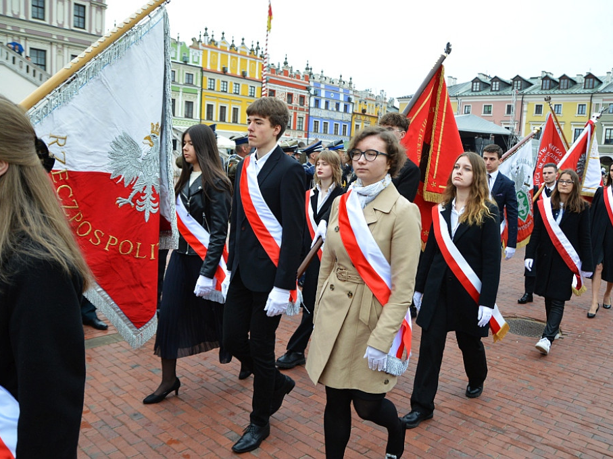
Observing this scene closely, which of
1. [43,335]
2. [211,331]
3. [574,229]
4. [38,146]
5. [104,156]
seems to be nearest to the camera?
[43,335]

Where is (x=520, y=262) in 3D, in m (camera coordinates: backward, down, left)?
(-12.10, 0.77, -4.93)

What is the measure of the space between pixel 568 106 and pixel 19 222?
2661 inches

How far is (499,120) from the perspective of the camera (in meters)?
64.0

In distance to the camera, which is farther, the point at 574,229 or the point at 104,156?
the point at 574,229

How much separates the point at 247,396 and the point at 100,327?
2.41 meters

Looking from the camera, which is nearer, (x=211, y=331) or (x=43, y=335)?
(x=43, y=335)

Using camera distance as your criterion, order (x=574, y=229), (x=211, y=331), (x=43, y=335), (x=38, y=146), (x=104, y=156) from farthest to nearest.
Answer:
(x=574, y=229), (x=211, y=331), (x=104, y=156), (x=38, y=146), (x=43, y=335)

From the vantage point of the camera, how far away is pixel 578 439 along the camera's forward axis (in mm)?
3973

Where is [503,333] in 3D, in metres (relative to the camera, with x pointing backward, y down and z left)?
(-4.44, 0.88, -1.67)

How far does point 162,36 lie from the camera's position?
10.8 ft

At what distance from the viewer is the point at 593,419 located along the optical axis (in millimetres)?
4334

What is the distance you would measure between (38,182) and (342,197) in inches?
73.0

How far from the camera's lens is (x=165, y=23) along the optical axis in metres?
3.30

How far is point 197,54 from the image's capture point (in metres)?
55.0

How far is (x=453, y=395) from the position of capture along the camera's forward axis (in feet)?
15.5

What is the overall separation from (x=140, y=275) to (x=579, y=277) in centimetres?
510

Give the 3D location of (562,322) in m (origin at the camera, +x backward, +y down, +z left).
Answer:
(-7.41, 1.31, -3.62)

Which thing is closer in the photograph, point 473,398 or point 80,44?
point 473,398

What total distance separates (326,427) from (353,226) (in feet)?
3.90

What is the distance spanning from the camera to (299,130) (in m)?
65.7

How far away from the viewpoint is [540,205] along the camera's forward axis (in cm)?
625

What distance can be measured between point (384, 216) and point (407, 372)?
2805 millimetres
